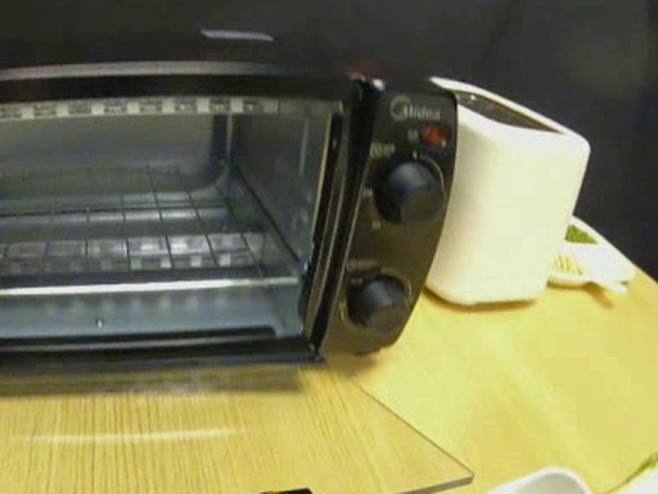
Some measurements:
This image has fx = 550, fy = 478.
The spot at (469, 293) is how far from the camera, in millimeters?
Approx. 431 millimeters
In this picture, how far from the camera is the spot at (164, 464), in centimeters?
Approx. 24.0 centimeters
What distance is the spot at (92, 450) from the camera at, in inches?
Approx. 9.2 inches
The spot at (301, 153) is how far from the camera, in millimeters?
Approx. 291 millimeters
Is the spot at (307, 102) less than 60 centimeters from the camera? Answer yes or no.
Yes
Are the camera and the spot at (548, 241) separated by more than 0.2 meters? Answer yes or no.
Yes
